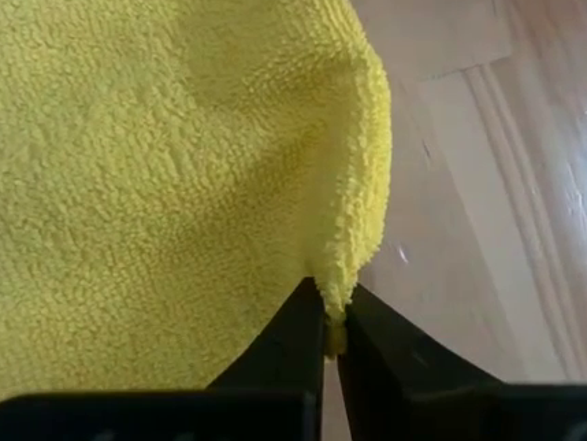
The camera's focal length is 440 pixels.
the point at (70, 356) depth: 11 centimeters
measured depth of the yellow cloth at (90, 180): 11 centimeters
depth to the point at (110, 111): 11 centimeters
